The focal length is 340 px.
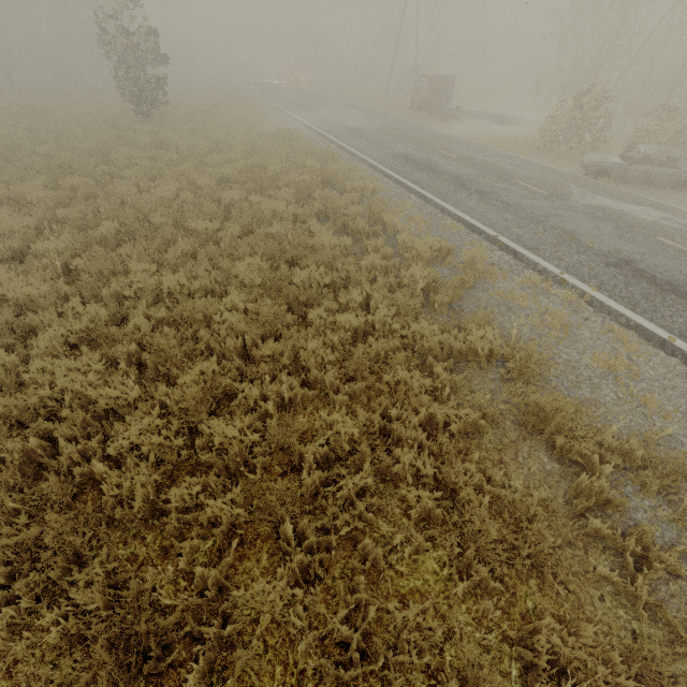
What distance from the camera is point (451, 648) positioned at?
9.15 feet

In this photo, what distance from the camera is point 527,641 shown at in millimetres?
2730

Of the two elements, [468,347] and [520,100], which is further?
[520,100]

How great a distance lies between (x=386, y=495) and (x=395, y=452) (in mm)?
461

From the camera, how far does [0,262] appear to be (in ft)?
23.6

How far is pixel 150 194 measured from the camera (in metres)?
9.73

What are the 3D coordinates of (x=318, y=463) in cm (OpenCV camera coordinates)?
(-29, 139, 400)

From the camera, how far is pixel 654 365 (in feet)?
17.2

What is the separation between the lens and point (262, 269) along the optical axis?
623 centimetres

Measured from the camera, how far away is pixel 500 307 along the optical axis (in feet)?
20.7

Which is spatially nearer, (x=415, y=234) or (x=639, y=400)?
(x=639, y=400)

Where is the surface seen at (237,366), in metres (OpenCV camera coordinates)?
(-1.55, 0.34, 5.02)

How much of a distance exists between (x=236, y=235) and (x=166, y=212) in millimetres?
1861

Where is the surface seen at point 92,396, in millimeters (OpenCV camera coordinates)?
(-2930, 621, 4016)

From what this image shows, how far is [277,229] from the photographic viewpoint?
332 inches

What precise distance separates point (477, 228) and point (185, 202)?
8.00m

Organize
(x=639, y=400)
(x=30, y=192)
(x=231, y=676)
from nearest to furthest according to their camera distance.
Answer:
(x=231, y=676) → (x=639, y=400) → (x=30, y=192)

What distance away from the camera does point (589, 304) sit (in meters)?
6.41

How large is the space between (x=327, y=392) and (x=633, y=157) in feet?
55.9

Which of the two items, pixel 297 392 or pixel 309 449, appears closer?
pixel 309 449

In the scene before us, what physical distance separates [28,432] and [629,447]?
264 inches

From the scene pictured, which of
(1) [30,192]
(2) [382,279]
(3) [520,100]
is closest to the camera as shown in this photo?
(2) [382,279]
